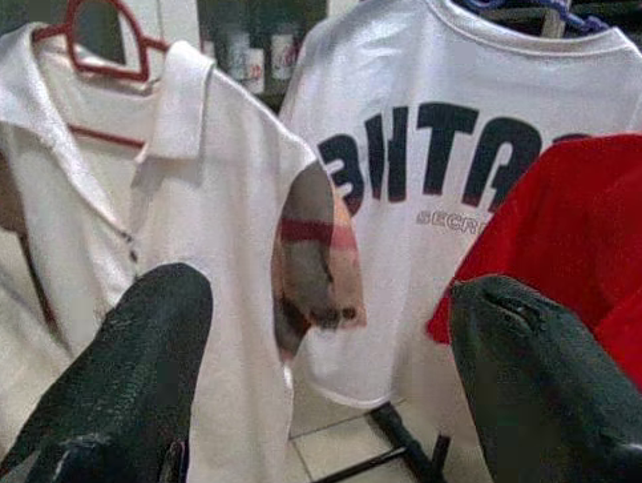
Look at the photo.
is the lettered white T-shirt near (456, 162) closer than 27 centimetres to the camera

Nope.

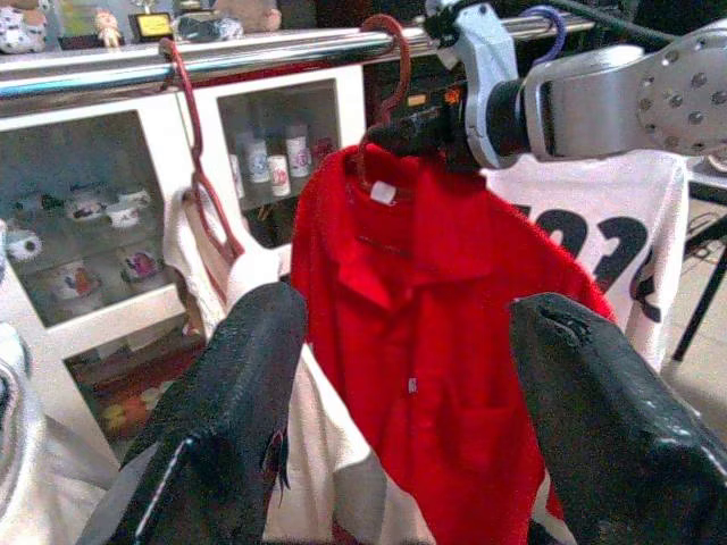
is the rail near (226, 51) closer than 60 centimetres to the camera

Yep.

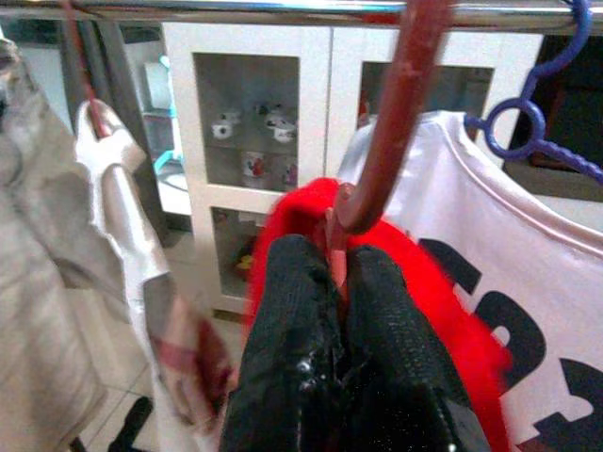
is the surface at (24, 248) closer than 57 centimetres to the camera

Yep.

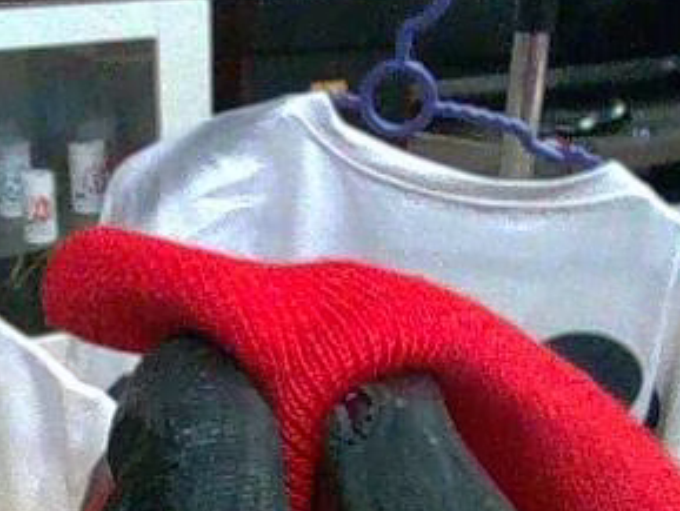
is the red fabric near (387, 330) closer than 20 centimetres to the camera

Yep.

